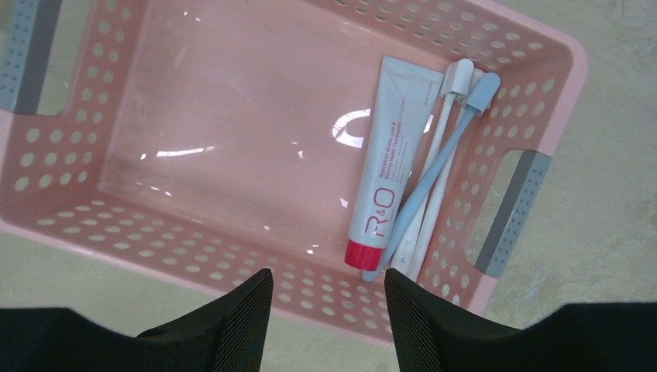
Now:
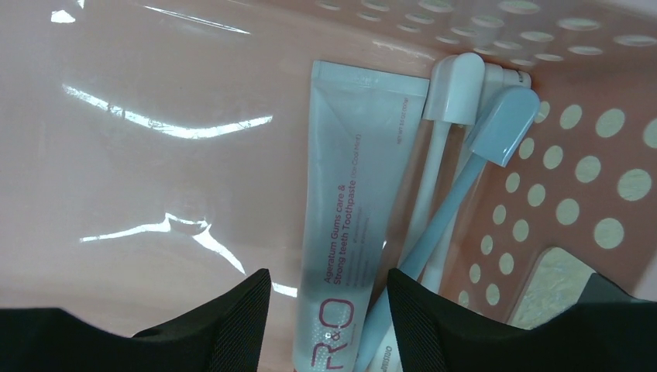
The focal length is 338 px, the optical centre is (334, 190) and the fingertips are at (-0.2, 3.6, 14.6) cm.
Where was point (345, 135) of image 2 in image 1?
[397, 96]
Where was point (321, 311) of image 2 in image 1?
[375, 195]
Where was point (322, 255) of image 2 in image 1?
[379, 160]
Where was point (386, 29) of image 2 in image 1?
[425, 44]
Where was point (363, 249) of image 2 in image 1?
[403, 160]
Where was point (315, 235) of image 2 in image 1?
[376, 148]
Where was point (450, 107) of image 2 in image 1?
[455, 84]
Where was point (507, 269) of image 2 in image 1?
[483, 173]
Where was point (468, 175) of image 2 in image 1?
[464, 121]
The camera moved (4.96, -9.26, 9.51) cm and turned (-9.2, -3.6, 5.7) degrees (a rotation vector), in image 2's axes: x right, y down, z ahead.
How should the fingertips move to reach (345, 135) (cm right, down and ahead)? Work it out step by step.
Match in image 1: (397, 96)
Lens distortion: small
With the camera's turn undone = (397, 96) rotated by (9.2, 3.6, -5.7) degrees = (411, 25)
Shift in y = 25 - 135 = -110 px
Pixels from centre = 25 - 190 = -165 px
Depth = (focal length · move down - pixels from centre · move ahead) / shift = (338 · (-9.26) - (-165) · 9.51) / (-110) = (-3129.88 - (-1569.15)) / (-110) = -1560.73 / (-110) = 14.2 cm
Right of the camera = (x - centre x) · depth / focal length = (345 - 334) · 14.2 / 338 = 0.5 cm
Down from the camera = (y - centre y) · depth / focal length = (135 - 190) · 14.2 / 338 = -2.3 cm
From the fingertips = (right, down, depth) - fingertips = (0.5, -2.3, 14.2) - (-0.2, 3.6, 14.6) = (0.7, -5.9, -0.4) cm
Between the fingers? no
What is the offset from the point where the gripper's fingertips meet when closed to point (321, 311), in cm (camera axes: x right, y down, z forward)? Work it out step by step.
Match in image 1: (375, 195)
Lens distortion: small
With the camera's turn undone = (375, 195) rotated by (9.2, 3.6, -5.7) degrees = (395, 135)
Shift in y = 135 - 311 = -176 px
Pixels from centre = 135 - 190 = -55 px
Depth = (focal length · move down - pixels from centre · move ahead) / shift = (338 · (-9.26) - (-55) · 9.51) / (-176) = (-3129.88 - (-523.05)) / (-176) = -2606.83 / (-176) = 14.8 cm
Right of the camera = (x - centre x) · depth / focal length = (321 - 334) · 14.8 / 338 = -0.6 cm
Down from the camera = (y - centre y) · depth / focal length = (311 - 190) · 14.8 / 338 = 5.3 cm
From the fingertips = (right, down, depth) - fingertips = (-0.6, 5.3, 14.8) - (-0.2, 3.6, 14.6) = (-0.4, 1.7, 0.2) cm
Between the fingers? maybe
